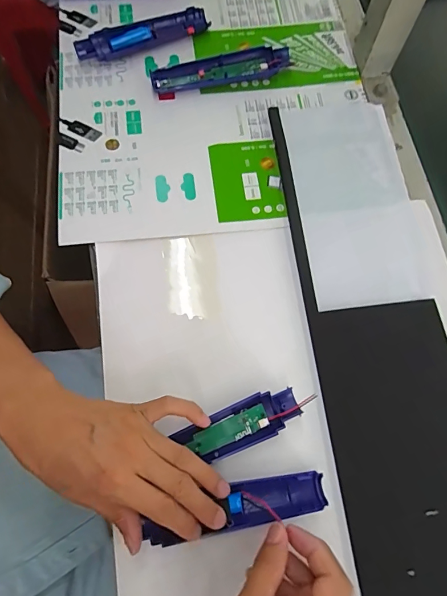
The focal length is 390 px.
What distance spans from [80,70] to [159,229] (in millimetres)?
237

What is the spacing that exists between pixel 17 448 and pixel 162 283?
190mm

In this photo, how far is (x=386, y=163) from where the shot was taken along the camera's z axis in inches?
17.87

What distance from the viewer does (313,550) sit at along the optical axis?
292mm

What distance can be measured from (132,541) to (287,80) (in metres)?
0.513

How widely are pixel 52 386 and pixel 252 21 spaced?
51.8cm

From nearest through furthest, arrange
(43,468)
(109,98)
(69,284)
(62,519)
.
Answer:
(43,468), (62,519), (109,98), (69,284)

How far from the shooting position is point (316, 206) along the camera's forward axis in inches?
17.19

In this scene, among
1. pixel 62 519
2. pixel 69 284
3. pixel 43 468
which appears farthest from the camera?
pixel 69 284

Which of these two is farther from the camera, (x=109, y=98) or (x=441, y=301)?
(x=109, y=98)

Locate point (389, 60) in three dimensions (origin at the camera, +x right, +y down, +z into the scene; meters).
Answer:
(0.205, -0.294, 0.487)

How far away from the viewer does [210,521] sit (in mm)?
305

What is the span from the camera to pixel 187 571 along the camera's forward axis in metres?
0.329

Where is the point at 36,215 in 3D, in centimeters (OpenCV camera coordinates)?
(-41.6, -18.4, 87.5)

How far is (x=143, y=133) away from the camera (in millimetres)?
458

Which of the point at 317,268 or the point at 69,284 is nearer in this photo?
the point at 317,268

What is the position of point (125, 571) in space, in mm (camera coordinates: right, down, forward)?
(-78, 217, 313)

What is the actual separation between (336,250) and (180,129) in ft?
0.749

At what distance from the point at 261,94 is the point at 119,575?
1.702ft

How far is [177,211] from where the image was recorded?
1.393 ft

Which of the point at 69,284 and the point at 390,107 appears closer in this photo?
the point at 390,107

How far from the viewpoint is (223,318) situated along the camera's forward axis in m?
0.396

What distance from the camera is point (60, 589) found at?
0.376m
